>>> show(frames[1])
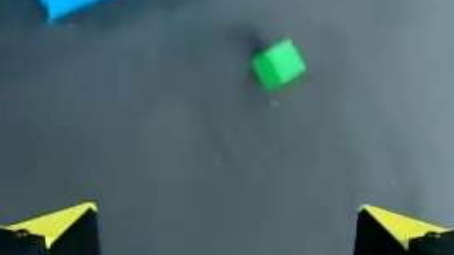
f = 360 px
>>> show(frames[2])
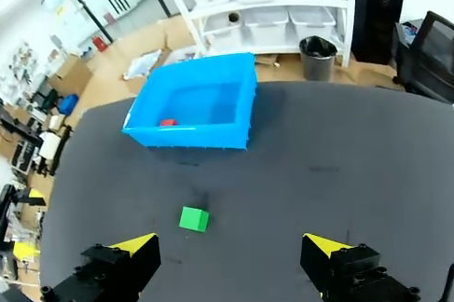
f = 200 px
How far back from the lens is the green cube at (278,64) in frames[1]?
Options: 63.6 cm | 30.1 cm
30.1 cm

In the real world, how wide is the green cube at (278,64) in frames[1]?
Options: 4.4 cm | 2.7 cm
4.4 cm

